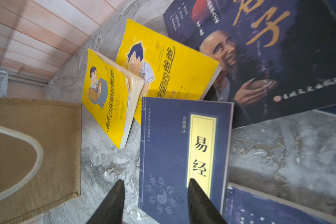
1. does the yellow label at x=201, y=154 fall within 20 cm of gripper tips
Write 1 for yes and 0 for no.
1
2. how much further does the gripper need to advance to be level with the tan canvas bag at x=25, y=148
Give it in cm. Roughly is fine. Number only.
17
3. Could you work out how far sideways the hand has to go to line up with the tan canvas bag at x=25, y=148? Give it in cm. Roughly is fine.
30 left
